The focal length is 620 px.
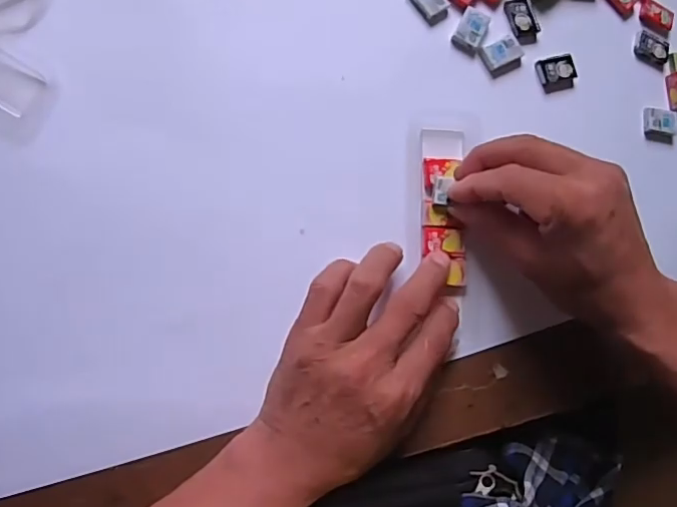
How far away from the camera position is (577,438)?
42.6cm

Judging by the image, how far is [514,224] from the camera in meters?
0.327

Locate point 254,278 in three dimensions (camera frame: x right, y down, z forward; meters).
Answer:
(-0.049, 0.014, 0.362)

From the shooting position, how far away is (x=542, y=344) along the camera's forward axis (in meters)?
0.385

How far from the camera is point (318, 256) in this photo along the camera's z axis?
0.368 meters

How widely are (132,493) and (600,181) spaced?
1.096ft

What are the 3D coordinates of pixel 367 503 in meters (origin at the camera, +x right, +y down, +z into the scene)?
(0.017, 0.143, 0.334)

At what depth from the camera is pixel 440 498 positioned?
0.339 m

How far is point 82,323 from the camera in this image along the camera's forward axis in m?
0.355

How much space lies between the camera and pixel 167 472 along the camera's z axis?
14.11 inches

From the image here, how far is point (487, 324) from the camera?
375 mm

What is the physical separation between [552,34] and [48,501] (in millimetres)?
461

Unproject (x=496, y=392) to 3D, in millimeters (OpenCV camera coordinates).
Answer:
(102, 88, 383)

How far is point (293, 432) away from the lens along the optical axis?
326mm
